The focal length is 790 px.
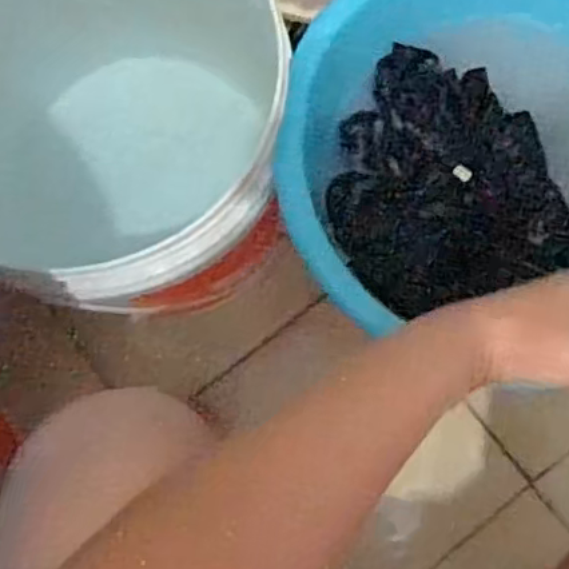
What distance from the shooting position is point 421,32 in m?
0.626

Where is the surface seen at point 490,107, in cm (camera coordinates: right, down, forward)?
(16.5, -14.1, 61.6)

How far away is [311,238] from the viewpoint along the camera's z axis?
1.773 feet

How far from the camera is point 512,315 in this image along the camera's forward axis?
1.218ft

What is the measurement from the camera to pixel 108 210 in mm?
797

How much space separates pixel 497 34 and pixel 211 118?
32.0 cm

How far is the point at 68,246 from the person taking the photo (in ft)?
2.575

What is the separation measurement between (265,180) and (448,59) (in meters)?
0.187

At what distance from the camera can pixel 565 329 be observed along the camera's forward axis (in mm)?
361

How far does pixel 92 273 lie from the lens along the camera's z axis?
1.824 feet

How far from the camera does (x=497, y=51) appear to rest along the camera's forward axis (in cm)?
61.1

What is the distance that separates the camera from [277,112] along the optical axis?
0.551 m

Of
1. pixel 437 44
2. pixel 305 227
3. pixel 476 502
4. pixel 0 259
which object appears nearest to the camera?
pixel 305 227

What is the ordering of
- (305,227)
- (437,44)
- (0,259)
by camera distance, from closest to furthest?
1. (305,227)
2. (437,44)
3. (0,259)

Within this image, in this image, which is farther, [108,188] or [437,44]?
[108,188]

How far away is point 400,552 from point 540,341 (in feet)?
1.682

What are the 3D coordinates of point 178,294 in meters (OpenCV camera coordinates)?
(-0.113, 0.010, 0.863)

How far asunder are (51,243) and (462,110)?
0.409 meters

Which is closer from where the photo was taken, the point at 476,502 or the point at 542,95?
the point at 542,95

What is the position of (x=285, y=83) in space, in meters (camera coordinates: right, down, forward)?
(0.001, -0.140, 0.548)

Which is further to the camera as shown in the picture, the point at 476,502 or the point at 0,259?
the point at 476,502

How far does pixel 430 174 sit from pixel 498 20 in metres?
0.130

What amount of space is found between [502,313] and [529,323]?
1.4cm
